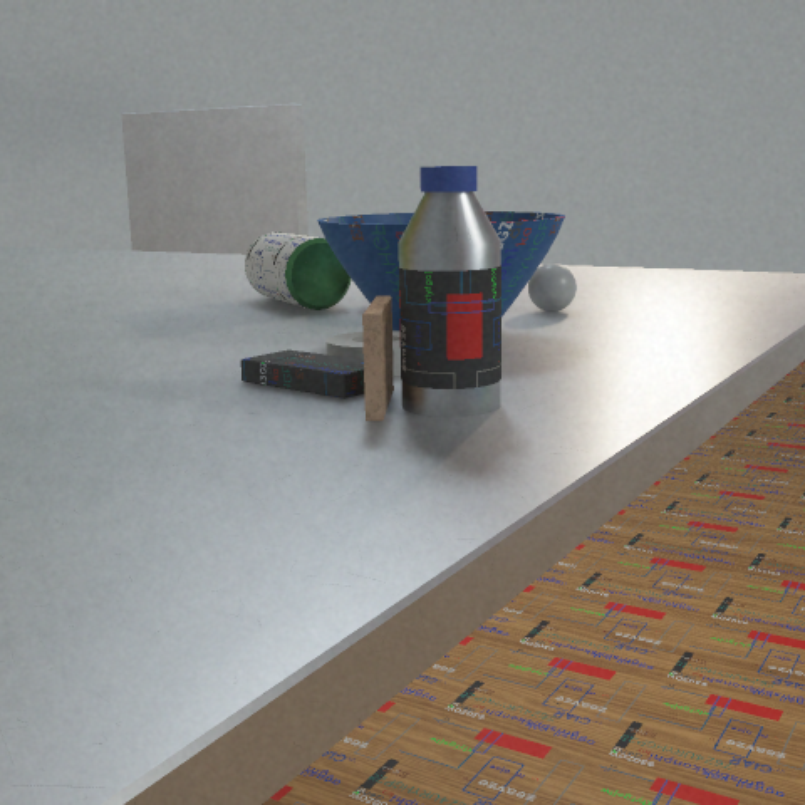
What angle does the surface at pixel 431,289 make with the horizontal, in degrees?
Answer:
approximately 90 deg
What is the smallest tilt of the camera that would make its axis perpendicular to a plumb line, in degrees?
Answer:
approximately 13 deg
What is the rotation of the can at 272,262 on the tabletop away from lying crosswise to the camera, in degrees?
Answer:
approximately 63 deg
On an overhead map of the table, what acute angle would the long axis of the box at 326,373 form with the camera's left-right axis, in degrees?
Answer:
approximately 40 deg
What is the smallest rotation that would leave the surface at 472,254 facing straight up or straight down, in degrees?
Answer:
approximately 89 deg
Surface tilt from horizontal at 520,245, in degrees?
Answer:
approximately 62 deg
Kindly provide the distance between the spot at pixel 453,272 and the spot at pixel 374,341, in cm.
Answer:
approximately 5.3 cm
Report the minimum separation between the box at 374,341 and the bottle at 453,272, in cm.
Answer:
approximately 0.7 cm
